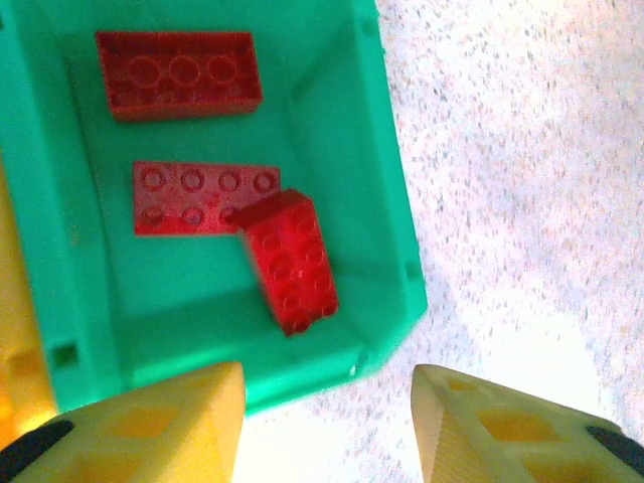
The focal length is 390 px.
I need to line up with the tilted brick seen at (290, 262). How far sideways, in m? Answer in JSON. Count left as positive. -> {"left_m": 0.016}
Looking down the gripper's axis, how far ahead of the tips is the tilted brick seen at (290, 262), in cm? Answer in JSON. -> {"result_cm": 8.0}
